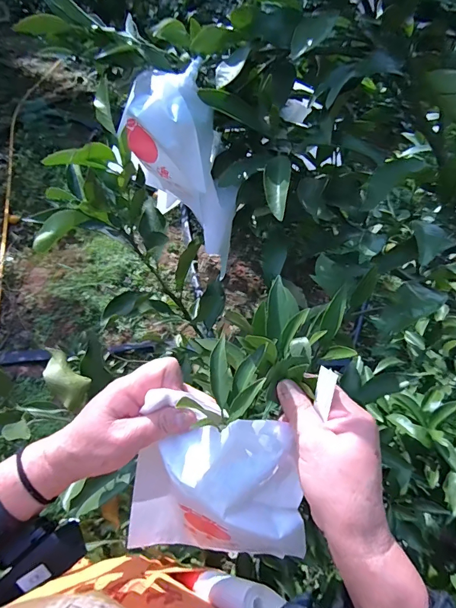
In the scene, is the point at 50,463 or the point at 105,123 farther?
the point at 105,123

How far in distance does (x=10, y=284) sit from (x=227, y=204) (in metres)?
1.767

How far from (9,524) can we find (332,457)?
0.238 m

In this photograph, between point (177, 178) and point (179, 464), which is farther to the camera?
point (177, 178)

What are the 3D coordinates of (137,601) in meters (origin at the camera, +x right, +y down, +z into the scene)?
(-0.079, 0.258, 0.339)

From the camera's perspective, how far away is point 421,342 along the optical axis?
0.880m

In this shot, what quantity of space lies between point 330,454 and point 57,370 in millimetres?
296

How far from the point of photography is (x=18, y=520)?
11.34 inches

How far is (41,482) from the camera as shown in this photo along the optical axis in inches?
11.42

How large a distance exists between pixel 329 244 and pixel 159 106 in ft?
0.758

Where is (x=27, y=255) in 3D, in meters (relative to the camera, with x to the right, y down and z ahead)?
(-1.000, -0.241, 1.941)

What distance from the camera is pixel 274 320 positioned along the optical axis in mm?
315

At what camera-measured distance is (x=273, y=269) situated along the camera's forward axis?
0.444 metres

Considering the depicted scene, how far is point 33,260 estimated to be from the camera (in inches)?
76.14

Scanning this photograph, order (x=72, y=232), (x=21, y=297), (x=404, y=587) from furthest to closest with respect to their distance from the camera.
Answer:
1. (x=72, y=232)
2. (x=21, y=297)
3. (x=404, y=587)

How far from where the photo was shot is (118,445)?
0.282 meters

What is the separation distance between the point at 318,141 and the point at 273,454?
26.8 cm

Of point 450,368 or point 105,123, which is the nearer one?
point 105,123

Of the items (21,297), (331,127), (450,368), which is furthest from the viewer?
(21,297)

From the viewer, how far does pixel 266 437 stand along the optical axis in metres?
0.288

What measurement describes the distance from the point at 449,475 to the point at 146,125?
26.22 inches

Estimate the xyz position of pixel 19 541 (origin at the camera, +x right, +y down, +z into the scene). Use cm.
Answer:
(-15.8, 18.1, 29.6)

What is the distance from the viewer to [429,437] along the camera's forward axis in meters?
0.644
